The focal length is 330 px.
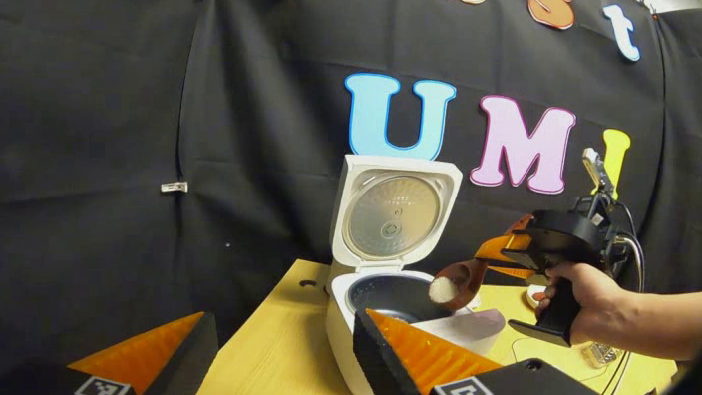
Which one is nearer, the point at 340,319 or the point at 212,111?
the point at 340,319

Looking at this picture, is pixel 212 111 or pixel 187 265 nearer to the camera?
pixel 212 111

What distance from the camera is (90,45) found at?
1.522ft

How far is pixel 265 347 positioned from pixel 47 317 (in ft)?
1.79

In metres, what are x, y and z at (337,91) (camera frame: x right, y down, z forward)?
(-0.031, -0.354, 0.896)

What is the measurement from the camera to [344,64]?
87.5cm

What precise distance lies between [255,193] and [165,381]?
941 millimetres

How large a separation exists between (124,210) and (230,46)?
26.14 inches

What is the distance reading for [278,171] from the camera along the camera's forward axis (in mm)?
954

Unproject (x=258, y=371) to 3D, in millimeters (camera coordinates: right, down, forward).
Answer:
(-136, 341, 455)

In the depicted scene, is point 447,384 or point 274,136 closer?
point 447,384

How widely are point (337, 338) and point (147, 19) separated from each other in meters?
0.98

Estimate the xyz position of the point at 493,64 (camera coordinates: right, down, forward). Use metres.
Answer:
(0.471, -0.447, 0.856)

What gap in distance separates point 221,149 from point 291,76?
34.3 cm

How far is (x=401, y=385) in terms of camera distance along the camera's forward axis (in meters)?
0.09

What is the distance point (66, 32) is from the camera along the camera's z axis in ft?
1.27

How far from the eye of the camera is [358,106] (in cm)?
90.7

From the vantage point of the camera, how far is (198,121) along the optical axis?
89.3cm

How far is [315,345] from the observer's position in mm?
563

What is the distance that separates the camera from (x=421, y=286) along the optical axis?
0.62 m

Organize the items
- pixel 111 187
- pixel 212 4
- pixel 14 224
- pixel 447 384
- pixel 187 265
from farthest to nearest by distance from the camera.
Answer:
pixel 187 265
pixel 212 4
pixel 111 187
pixel 14 224
pixel 447 384

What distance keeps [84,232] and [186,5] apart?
32.99 inches

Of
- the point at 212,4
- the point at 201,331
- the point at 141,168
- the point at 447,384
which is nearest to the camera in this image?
the point at 447,384
